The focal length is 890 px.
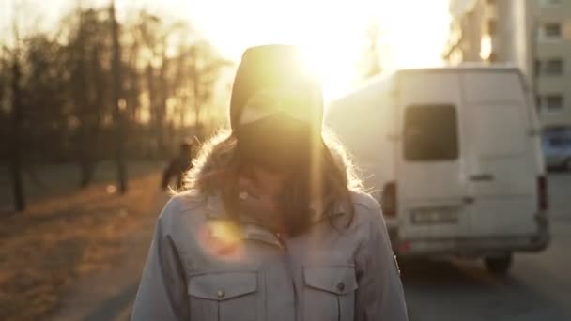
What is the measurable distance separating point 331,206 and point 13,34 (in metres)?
20.0

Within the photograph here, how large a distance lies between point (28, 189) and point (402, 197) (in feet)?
115

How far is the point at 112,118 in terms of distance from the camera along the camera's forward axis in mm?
37125

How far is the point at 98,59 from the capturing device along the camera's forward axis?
1293 inches

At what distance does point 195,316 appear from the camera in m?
2.29

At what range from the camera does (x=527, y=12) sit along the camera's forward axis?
62.7m

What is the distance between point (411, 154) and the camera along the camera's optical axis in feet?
32.9

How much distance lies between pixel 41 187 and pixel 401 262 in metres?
24.5

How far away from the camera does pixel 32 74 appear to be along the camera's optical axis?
2306 centimetres

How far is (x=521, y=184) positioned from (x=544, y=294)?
4.76 ft

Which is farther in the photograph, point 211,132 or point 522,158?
point 522,158

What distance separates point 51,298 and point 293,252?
7773mm

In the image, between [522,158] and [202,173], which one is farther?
[522,158]

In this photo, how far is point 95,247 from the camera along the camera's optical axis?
50.7 ft

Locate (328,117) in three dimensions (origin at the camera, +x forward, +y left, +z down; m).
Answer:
(14.08, -0.68, -0.68)

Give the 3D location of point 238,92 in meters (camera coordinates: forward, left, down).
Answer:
(2.48, 0.13, -0.19)

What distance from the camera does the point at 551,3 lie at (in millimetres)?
72438

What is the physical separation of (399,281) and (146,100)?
205 ft

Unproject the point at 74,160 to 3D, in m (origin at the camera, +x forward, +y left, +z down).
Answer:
(37.72, 8.98, -0.02)

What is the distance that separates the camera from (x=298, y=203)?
2361 mm

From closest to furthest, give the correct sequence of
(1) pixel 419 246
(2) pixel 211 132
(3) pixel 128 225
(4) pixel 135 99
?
(2) pixel 211 132
(1) pixel 419 246
(3) pixel 128 225
(4) pixel 135 99

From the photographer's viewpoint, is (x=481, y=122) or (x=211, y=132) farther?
(x=481, y=122)

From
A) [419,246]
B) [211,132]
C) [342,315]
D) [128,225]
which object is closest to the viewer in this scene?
[342,315]
